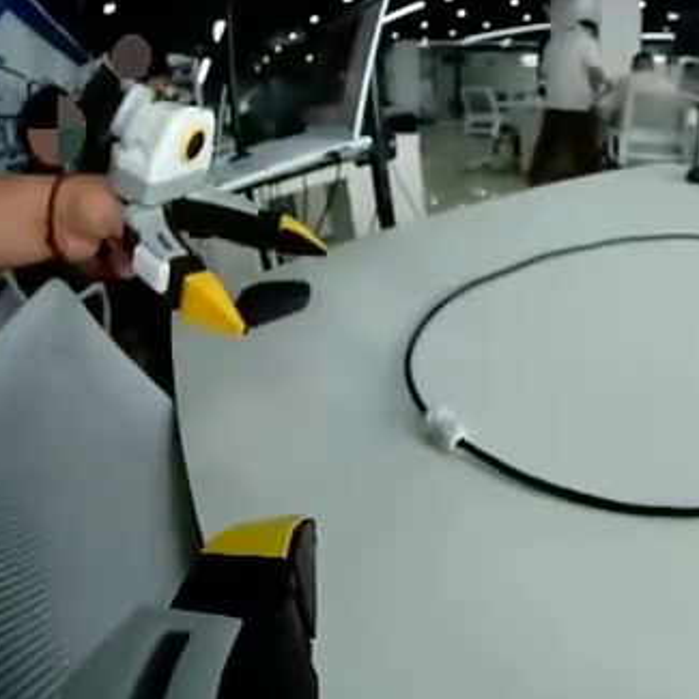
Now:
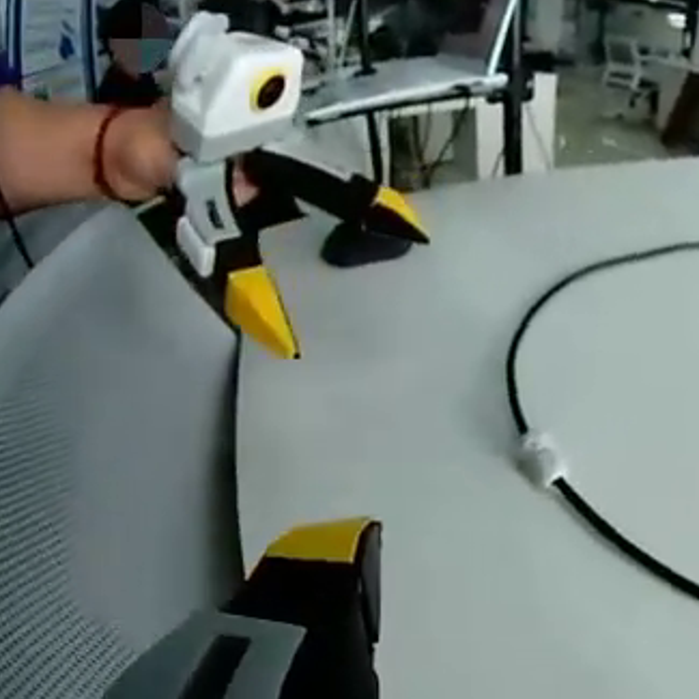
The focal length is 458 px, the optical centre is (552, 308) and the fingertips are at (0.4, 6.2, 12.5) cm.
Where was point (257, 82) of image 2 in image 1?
[186, 137]
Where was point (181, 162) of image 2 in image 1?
[128, 208]
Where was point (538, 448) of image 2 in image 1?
[438, 419]
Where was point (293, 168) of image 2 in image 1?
[213, 211]
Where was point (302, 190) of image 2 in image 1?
[221, 229]
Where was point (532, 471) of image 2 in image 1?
[437, 441]
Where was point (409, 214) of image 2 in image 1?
[310, 234]
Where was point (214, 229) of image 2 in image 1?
[166, 250]
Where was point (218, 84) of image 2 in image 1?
[157, 139]
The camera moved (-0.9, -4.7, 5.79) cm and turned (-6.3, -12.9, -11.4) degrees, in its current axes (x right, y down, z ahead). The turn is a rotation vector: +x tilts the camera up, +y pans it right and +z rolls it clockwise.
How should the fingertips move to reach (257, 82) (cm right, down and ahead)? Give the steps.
In image 1: (186, 137)
Lens distortion: too large to triangulate
Depth by eye ≈ 15.5 cm
Right of the camera ≈ -13.3 cm
Down from the camera ≈ -10.1 cm
Offset = (right, down, depth) - fingertips = (-13.3, -10.1, 15.5) - (0.4, 6.2, 12.5) = (-13.7, -16.3, 3.0) cm
Would closing now pinch that exact spot? no
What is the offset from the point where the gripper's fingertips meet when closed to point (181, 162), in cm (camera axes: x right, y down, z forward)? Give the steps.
In image 1: (128, 208)
Lens distortion: too large to triangulate
Depth by eye ≈ 16.8 cm
Right of the camera ≈ -19.0 cm
Down from the camera ≈ -7.5 cm
Offset = (right, down, depth) - fingertips = (-19.0, -7.5, 16.8) - (0.4, 6.2, 12.5) = (-19.4, -13.7, 4.3) cm
Would closing now pinch that exact spot? no
